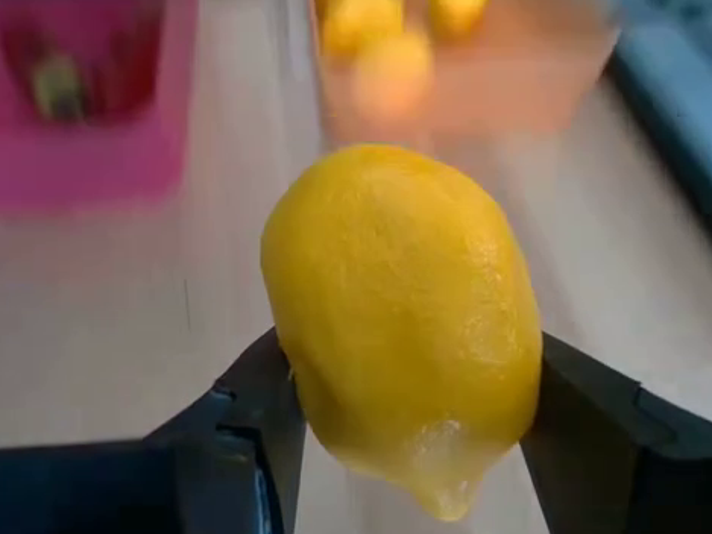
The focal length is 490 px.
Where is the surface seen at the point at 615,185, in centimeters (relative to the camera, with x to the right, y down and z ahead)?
(17.1, -5.4, 32.3)

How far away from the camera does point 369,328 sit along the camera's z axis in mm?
79

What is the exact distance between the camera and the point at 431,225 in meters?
0.079

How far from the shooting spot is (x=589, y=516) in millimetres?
71

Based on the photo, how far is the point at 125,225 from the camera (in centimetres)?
31.1

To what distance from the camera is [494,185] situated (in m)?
0.324

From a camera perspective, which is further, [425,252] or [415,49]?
[415,49]

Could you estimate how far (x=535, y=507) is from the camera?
0.756 ft

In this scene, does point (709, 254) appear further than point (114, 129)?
Yes

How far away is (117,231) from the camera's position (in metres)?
0.309

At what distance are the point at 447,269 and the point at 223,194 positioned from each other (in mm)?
269

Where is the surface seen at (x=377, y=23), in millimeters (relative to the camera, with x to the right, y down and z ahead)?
(15, -172, 347)

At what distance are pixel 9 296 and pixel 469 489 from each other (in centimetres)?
29.9

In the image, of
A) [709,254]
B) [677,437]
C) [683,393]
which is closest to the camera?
[677,437]

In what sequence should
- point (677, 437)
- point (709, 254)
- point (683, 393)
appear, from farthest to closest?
point (709, 254) > point (683, 393) > point (677, 437)

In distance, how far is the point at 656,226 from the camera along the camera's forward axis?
12.07 inches

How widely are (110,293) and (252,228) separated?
0.298 ft

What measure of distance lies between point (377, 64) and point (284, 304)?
0.249 metres

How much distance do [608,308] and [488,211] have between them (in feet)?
0.765

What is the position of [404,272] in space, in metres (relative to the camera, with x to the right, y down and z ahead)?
(0.008, 0.001, 0.079)

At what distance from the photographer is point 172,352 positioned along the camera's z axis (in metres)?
0.270

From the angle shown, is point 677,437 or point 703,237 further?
point 703,237
